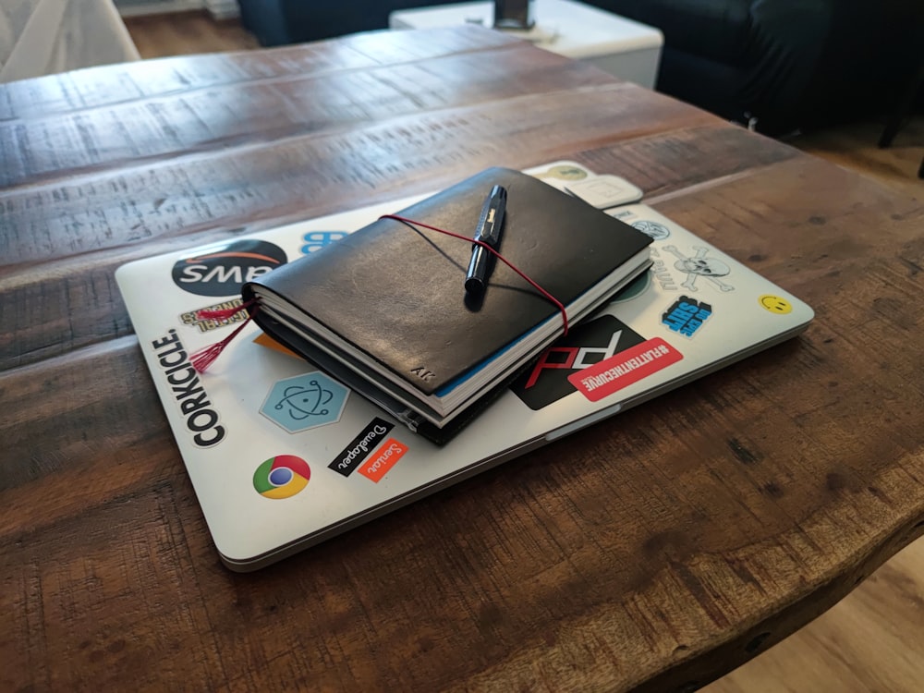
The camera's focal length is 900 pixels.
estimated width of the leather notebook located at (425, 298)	109 millimetres
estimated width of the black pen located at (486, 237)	13 millimetres
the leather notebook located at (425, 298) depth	443 millimetres
